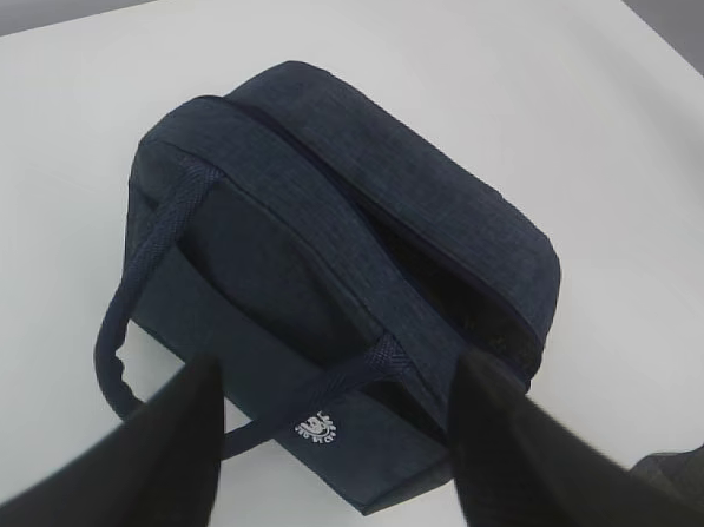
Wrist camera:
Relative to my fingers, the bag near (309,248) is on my left.
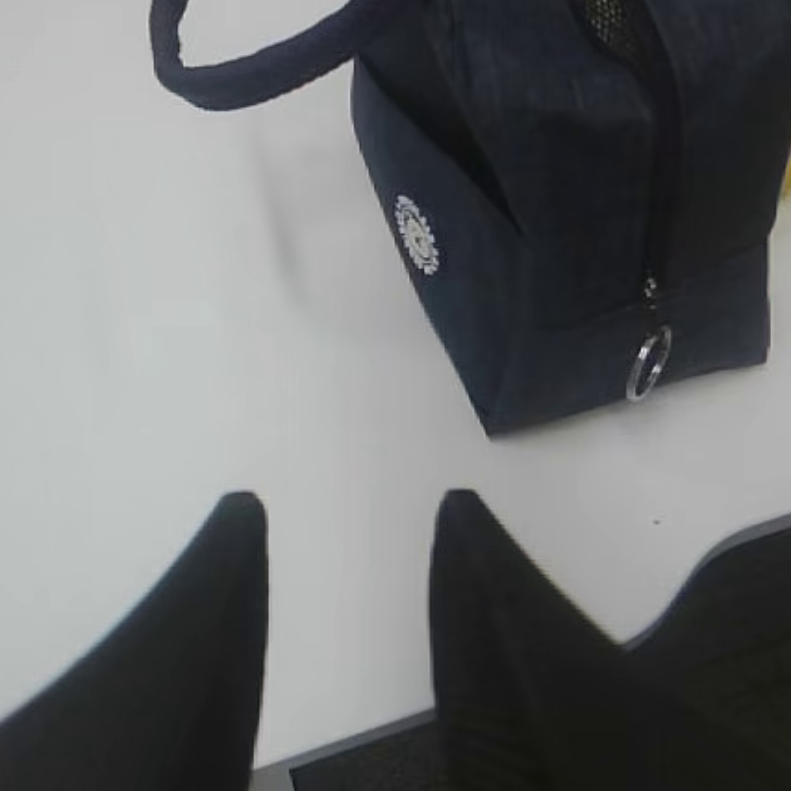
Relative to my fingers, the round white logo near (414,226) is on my right.
